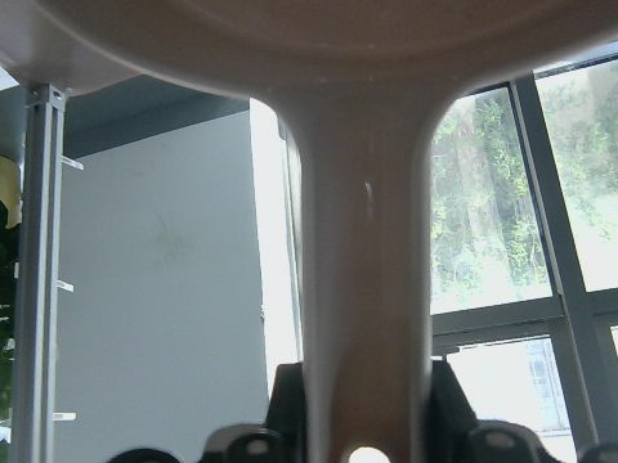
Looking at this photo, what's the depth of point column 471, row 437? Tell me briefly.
The scene depth at point column 471, row 437 is 10.7cm.

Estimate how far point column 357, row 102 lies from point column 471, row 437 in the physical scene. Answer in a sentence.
The real-world distance between point column 471, row 437 and point column 357, row 102 is approximately 8.4cm.

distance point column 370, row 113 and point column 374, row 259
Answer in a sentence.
The vector from point column 370, row 113 to point column 374, row 259 has a length of 3.6cm.

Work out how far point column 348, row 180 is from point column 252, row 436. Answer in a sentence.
Taking depth into account, point column 348, row 180 and point column 252, row 436 are 6.6cm apart.

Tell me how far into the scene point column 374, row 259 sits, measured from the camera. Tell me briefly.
Point column 374, row 259 lies at roughly 14.2cm from the camera.

